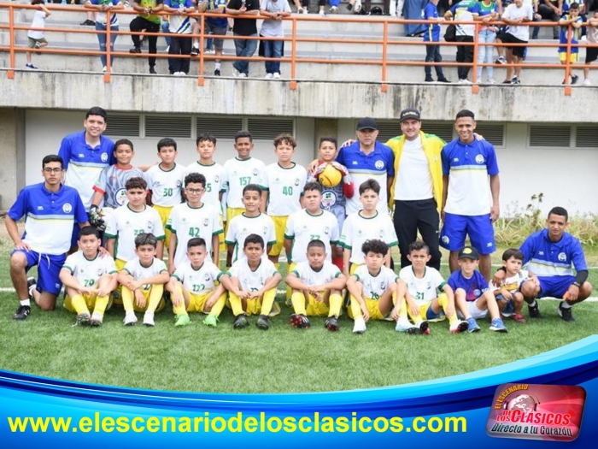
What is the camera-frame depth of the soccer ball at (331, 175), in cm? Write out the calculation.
Edges: (338, 169), (323, 186)
Real size across the line of sight ~ 24.5 cm
Size in pixels = sqrt((338 - 323)**2 + (186 - 169)**2) = 23 px
Focal length ~ 800 px
Depth = focal length * real size / size in pixels = 800 * 24.5 / 23 = 852.2 cm
